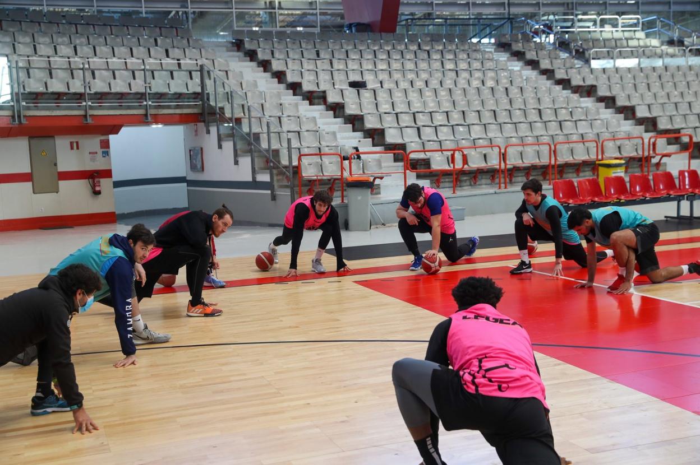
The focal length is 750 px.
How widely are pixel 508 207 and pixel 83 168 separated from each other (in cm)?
808

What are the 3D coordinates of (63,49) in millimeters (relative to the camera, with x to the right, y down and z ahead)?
(-5511, -3535, 14422)

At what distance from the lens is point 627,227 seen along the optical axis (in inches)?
268

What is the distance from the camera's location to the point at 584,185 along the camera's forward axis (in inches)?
457

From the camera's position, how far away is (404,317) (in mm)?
6301

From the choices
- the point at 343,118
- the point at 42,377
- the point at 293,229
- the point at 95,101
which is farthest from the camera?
the point at 343,118

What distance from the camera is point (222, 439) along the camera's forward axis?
3760 millimetres

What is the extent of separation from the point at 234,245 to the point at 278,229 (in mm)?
1667

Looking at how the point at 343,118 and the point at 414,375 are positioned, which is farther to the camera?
the point at 343,118

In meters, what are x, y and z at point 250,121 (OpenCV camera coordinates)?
(-1.75, -1.95, 13.17)

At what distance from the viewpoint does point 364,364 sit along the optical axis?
4.98 meters

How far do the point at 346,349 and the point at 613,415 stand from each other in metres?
2.02

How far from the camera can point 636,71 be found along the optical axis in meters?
19.5

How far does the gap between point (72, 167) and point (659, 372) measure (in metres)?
12.2

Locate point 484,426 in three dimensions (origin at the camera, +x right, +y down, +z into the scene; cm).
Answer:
(51, 73, 282)

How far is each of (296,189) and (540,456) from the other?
10439mm

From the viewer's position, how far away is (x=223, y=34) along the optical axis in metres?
19.2

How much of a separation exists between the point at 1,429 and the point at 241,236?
7857 mm

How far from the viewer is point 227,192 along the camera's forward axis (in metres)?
14.2

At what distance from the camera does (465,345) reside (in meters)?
2.92

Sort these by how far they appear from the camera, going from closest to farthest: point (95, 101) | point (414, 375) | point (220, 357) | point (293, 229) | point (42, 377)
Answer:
point (414, 375)
point (42, 377)
point (220, 357)
point (293, 229)
point (95, 101)

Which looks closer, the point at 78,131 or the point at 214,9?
the point at 78,131

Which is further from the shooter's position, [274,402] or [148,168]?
[148,168]
